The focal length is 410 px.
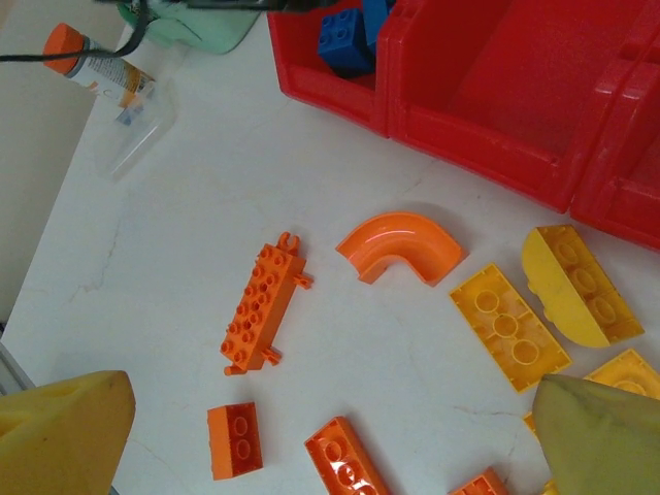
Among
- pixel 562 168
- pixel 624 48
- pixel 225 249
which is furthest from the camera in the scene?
pixel 225 249

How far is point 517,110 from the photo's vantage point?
0.844ft

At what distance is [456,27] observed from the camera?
0.25 metres

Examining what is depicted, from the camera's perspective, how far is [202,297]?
0.38 meters

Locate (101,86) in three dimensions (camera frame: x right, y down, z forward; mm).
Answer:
(-266, -190, 472)

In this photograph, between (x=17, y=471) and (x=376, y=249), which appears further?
(x=376, y=249)

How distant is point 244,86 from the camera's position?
0.42m

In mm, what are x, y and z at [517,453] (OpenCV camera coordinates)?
(102, 111, 217)

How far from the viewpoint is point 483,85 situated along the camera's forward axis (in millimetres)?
273

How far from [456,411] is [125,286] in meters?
0.37

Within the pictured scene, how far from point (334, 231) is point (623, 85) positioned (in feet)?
0.65

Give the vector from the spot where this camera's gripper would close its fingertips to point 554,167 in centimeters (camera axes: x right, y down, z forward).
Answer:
(11.0, -7.3, 10.5)

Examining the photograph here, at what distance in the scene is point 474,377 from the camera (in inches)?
9.34

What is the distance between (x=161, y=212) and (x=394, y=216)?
11.32 inches

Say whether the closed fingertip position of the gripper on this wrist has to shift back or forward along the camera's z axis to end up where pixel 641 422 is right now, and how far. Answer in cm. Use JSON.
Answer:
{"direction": "back", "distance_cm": 2.5}

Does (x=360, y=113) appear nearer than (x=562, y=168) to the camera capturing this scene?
No

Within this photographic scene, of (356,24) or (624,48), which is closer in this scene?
(624,48)

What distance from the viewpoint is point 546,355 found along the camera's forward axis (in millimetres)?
203

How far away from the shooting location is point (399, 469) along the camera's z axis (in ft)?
0.81

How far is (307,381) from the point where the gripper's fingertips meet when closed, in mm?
214

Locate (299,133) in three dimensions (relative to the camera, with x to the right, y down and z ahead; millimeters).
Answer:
(-25, -101, 360)

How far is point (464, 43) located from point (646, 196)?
0.15m

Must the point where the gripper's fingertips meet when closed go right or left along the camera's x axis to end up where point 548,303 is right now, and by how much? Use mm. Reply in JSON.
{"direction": "right", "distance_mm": 109}

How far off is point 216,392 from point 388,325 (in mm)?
168

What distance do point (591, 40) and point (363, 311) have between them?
222 mm

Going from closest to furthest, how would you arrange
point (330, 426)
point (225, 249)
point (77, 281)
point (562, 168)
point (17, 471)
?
1. point (17, 471)
2. point (562, 168)
3. point (330, 426)
4. point (225, 249)
5. point (77, 281)

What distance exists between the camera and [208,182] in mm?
413
